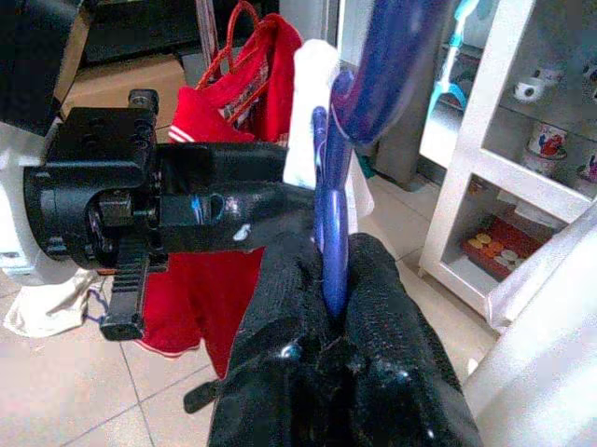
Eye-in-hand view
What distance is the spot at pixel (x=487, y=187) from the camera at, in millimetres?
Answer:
The depth is 869 millimetres.
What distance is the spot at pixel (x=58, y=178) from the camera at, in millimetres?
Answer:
The depth is 120 millimetres.
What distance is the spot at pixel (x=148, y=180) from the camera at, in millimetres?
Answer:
The depth is 131 millimetres.
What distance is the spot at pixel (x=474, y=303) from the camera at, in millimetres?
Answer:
The depth is 935 millimetres.
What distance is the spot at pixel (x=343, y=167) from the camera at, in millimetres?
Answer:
The depth is 71 millimetres.
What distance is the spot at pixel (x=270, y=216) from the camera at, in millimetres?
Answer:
The depth is 138 millimetres.
